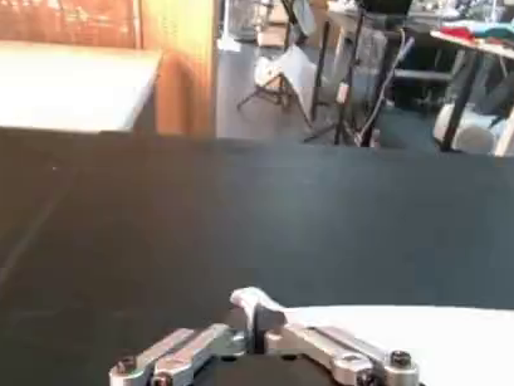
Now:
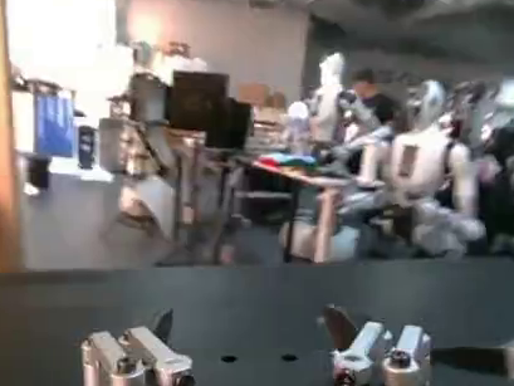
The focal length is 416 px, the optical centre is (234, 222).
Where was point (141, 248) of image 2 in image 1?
[277, 124]
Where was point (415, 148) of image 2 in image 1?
out of view
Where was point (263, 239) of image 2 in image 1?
[412, 125]
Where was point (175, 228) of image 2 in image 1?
[313, 106]
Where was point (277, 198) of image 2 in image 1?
[431, 79]
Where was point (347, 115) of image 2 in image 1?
out of view
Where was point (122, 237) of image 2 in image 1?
[256, 111]
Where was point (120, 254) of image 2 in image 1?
[258, 130]
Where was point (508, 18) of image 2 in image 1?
out of view
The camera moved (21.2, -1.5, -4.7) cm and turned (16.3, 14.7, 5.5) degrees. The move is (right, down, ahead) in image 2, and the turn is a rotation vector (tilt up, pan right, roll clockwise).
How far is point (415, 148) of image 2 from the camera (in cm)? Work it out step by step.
In image 1: out of view, so can't triangulate
Estimated depth ≈ 203.2 cm
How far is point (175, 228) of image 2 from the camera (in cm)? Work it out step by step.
In image 1: (313, 106)
Lens distortion: small
With the camera's turn undone = (313, 106) rotated by (-16.3, -14.7, -5.5) degrees = (199, 227)
Shift in x = 199 - 175 = 24 px
Pixels from centre = 199 - 234 = -35 px
Depth = (focal length * move right - pixels from centre * move ahead) / shift = (416 * 21.2 - (-35) * (-4.7)) / 24 = (8819.2 - 164.5) / 24 = 8654.7 / 24 = 360.6 cm
